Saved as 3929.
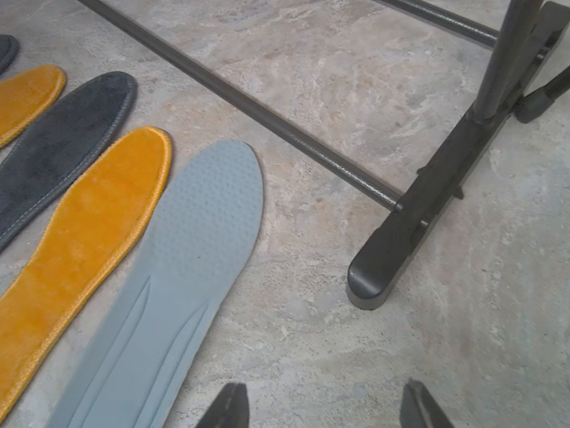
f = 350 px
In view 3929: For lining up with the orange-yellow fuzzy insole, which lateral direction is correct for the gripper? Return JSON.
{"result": "left"}

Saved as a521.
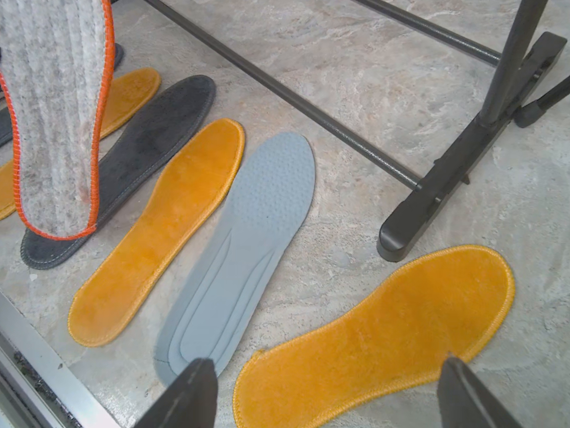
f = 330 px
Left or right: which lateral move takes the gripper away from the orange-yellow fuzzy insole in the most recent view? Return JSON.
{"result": "left"}

